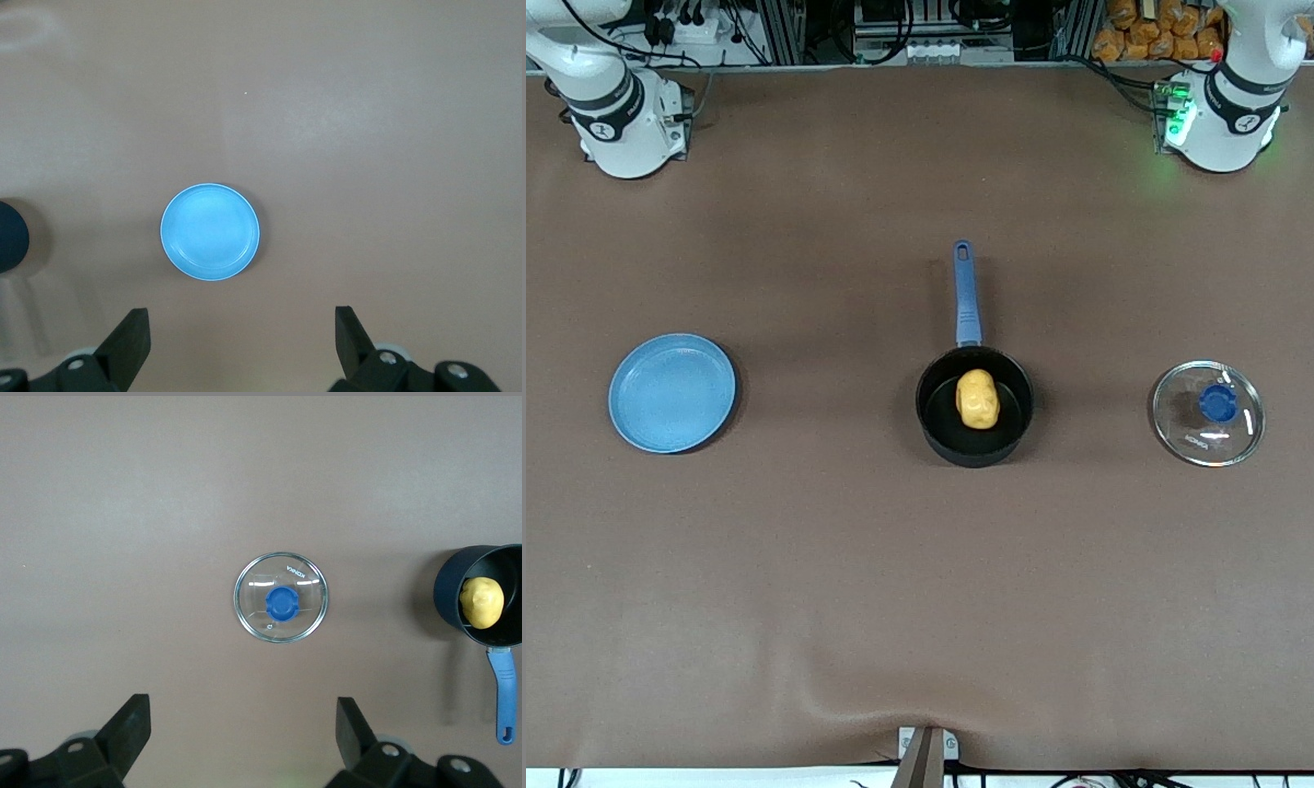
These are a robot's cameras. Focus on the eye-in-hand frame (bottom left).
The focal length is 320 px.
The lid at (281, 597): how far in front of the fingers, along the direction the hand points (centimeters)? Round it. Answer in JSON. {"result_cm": 36}
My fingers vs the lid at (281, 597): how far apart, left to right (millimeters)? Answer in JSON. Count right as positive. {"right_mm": 40}
